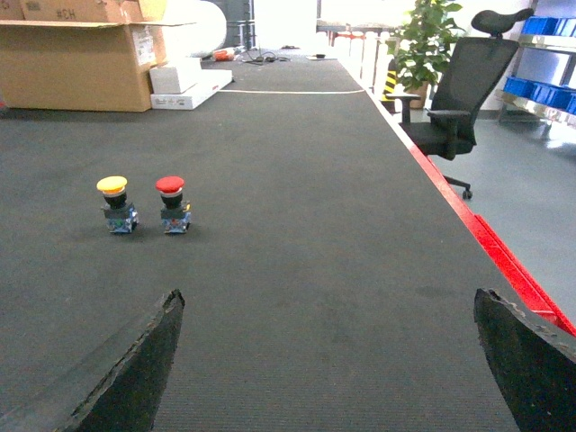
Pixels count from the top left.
(1) Compute the depth of pixel (408, 178) in camera coordinates. I need it in m. Leave out the unit.
Solution: 0.734
(2) Compute the depth of pixel (526, 288) in camera coordinates. I need it in m. Leave out the unit.
Solution: 0.443
(3) Compute the depth of pixel (89, 319) in camera coordinates. I need it in m. Leave out the unit.
Solution: 0.388
(4) Compute the depth of pixel (405, 140) in camera coordinates. I need it in m. Leave out the unit.
Solution: 0.943
(5) Compute the depth of pixel (357, 194) in camera coordinates. I need it in m. Leave out the unit.
Solution: 0.666
